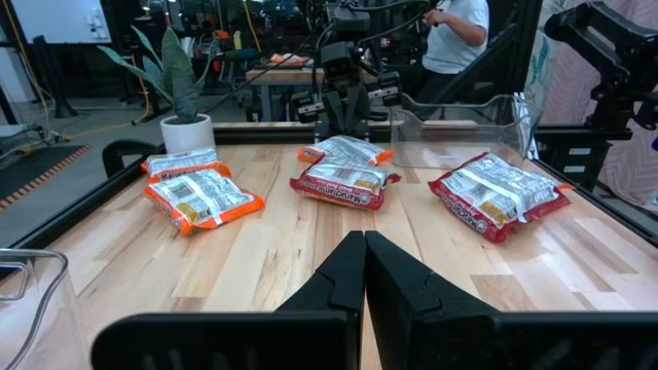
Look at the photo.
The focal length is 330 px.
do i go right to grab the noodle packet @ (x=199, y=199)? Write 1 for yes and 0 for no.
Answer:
0
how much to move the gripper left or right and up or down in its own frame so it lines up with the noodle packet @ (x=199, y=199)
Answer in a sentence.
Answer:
In the end effector's frame, pointing the fingers straight at the noodle packet @ (x=199, y=199) calls for a shift of 19.5 centimetres to the left and 11.7 centimetres down.
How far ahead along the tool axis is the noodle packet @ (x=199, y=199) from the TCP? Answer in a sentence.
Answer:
Counting only the direction the gripper points, the noodle packet @ (x=199, y=199) is ahead of the jaw tips by 33.1 centimetres.
